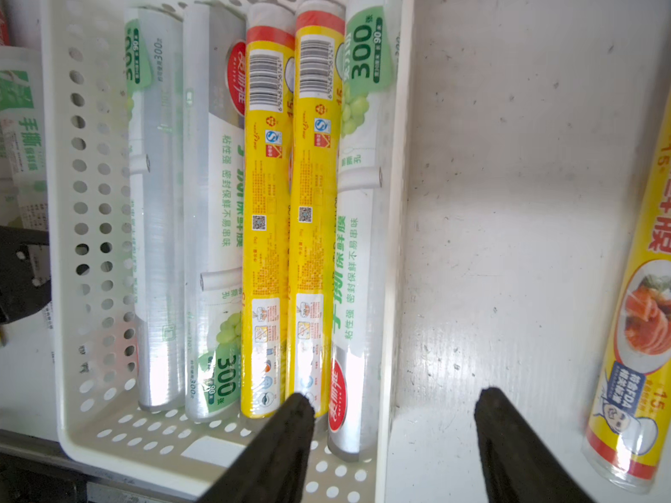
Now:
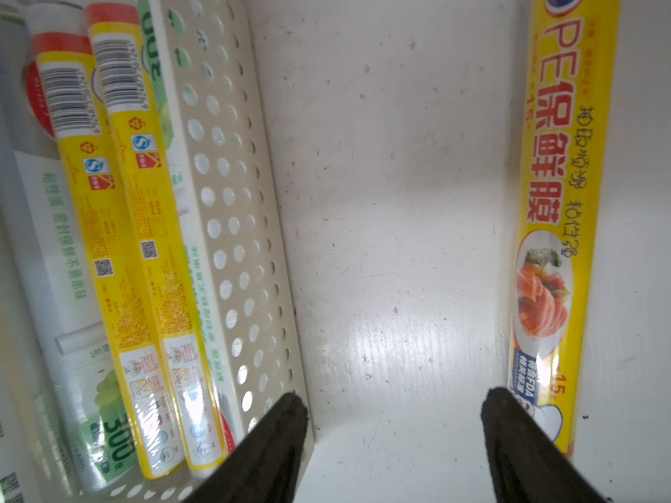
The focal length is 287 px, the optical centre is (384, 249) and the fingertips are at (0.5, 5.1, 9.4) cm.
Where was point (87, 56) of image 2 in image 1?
[287, 49]
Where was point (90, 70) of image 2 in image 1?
[286, 60]
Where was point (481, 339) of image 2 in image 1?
[570, 351]
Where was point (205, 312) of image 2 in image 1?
[349, 276]
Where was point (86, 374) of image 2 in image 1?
[215, 312]
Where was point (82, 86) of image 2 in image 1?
[278, 71]
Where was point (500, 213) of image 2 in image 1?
[610, 241]
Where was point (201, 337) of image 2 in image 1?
[334, 297]
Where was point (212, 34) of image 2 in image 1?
[403, 50]
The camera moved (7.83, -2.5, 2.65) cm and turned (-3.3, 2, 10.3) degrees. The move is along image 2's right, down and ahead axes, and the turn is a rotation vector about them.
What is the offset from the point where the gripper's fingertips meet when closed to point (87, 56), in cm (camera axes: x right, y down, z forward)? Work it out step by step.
In image 1: (287, 49)
Lens distortion: small
Corrected for the turn = (287, 49) rotated by (3.3, -2, -10.3) degrees = (233, 43)
Shift in x = 233 - 87 = 146 px
Pixels from centre = 233 - 384 = -151 px
Depth = (focal length * move right - pixels from centre * move ahead) / shift = (287 * 7.83 - (-151) * 2.65) / 146 = (2247.21 - (-400.15)) / 146 = 2647.36 / 146 = 18.1 cm
Right of the camera: about -18.9 cm
Down from the camera: about -11.4 cm
Offset = (right, down, depth) - fingertips = (-18.9, -11.4, 18.1) - (0.5, 5.1, 9.4) = (-19.4, -16.5, 8.7) cm
Would closing now pinch that exact spot? no
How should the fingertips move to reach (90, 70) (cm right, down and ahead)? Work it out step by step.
In image 1: (286, 60)
Lens distortion: small
Corrected for the turn = (286, 60) rotated by (3.3, -2, -10.3) degrees = (235, 55)
Shift in x = 235 - 90 = 145 px
Pixels from centre = 235 - 384 = -149 px
Depth = (focal length * move right - pixels from centre * move ahead) / shift = (287 * 7.83 - (-149) * 2.65) / 145 = (2247.21 - (-394.85)) / 145 = 2642.06 / 145 = 18.2 cm
Right of the camera: about -18.8 cm
Down from the camera: about -10.7 cm
Offset = (right, down, depth) - fingertips = (-18.8, -10.7, 18.2) - (0.5, 5.1, 9.4) = (-19.3, -15.8, 8.8) cm
Would closing now pinch that exact spot? no
